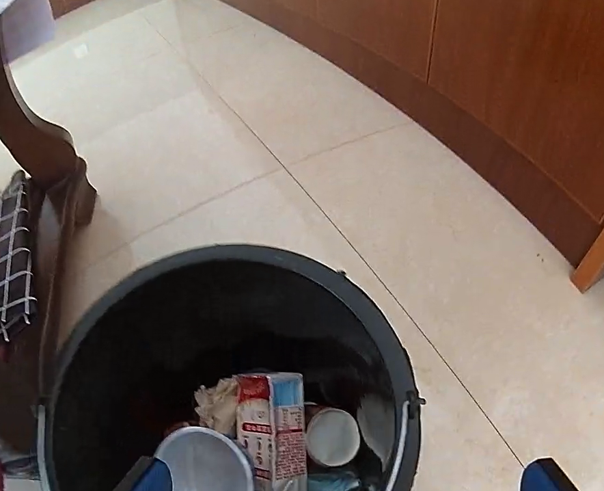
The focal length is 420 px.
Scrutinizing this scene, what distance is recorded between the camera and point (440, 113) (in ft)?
2.271

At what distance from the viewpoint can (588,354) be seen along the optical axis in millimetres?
452

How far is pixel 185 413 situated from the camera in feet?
1.248

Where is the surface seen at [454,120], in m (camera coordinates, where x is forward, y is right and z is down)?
(0.665, 0.250, -0.223)

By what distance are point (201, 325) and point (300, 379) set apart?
0.306 ft

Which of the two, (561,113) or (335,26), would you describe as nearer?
(561,113)

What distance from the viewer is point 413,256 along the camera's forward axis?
575mm

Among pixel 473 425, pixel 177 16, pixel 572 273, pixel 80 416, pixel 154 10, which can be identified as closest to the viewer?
pixel 80 416

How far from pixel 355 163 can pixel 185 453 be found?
1.809 ft

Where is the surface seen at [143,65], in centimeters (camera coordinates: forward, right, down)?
(112.5, -47.7, -55.9)

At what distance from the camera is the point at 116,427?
0.294 meters

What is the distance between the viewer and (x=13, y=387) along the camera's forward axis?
1.123ft

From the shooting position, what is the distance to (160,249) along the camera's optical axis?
62.9cm

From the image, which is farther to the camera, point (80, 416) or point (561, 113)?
point (561, 113)

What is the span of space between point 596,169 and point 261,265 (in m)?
0.436

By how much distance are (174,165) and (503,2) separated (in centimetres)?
60.9

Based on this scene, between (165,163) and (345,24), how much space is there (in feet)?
1.535

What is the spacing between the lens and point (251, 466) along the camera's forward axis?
0.917 ft

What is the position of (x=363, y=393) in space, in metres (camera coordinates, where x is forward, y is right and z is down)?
(0.319, 0.049, 0.118)

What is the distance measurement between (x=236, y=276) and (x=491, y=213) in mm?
476

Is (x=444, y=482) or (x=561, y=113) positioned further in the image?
(x=561, y=113)

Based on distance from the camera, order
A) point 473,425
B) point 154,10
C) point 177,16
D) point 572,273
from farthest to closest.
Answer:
point 154,10
point 177,16
point 572,273
point 473,425

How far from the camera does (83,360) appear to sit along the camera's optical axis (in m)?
0.263
